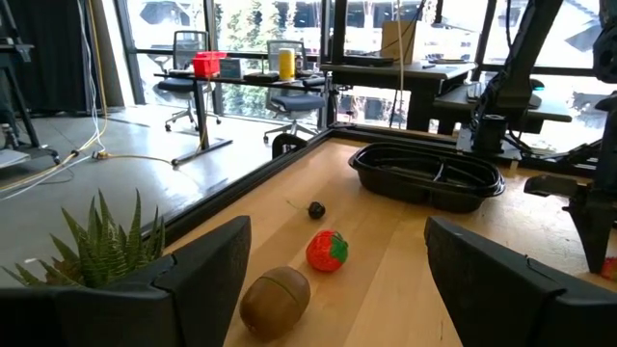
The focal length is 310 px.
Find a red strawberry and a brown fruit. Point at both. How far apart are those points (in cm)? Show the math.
Red strawberry: pixel (326, 250), depth: about 33.0 cm
Brown fruit: pixel (277, 297), depth: about 25.5 cm
Difference in the image plane: about 4.9 cm
Depth difference = 33.0 - 25.5 = 7.5 cm
Distance = sqrt(difference in the image plane^2 + depth difference^2) = sqrt(4.9^2 + 7.5^2) = 9.0 cm
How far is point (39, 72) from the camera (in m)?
3.314
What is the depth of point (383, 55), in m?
1.177
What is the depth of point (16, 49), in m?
2.472
